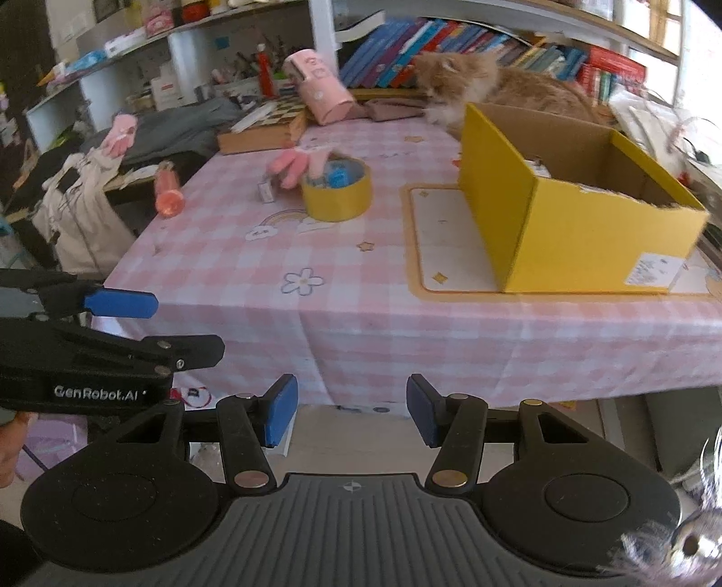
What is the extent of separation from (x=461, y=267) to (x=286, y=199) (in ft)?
0.791

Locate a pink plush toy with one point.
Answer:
(298, 163)

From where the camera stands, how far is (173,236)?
1.287 feet

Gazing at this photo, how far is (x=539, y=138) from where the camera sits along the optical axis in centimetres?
35.6

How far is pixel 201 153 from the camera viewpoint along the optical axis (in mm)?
569

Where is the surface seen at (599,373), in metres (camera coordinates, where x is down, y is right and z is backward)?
(0.085, 0.294, -0.311)

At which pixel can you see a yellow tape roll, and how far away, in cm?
(337, 193), 35.1 cm

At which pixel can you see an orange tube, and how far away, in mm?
(167,190), 408 mm

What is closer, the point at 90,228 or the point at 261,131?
the point at 261,131

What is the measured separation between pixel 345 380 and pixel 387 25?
76.5 centimetres

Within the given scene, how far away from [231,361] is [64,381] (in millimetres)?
294

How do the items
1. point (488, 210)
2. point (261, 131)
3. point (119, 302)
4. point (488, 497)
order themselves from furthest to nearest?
point (261, 131)
point (488, 210)
point (119, 302)
point (488, 497)

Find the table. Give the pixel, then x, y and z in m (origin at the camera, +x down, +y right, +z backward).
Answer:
[317,253], at (-0.049, -0.032, -0.340)

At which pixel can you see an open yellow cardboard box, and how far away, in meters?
(573,217), 0.215 meters

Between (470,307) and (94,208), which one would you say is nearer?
(470,307)

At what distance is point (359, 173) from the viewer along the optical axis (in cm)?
38.3

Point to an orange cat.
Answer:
[497,86]

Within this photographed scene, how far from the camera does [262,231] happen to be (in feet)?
1.229

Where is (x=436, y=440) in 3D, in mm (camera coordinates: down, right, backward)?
(41, 26, -92)

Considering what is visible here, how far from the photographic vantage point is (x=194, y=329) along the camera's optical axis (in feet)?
1.082

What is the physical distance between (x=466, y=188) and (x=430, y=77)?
34.8 cm

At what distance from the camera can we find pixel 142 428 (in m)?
0.068

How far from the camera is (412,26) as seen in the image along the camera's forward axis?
22.79 inches
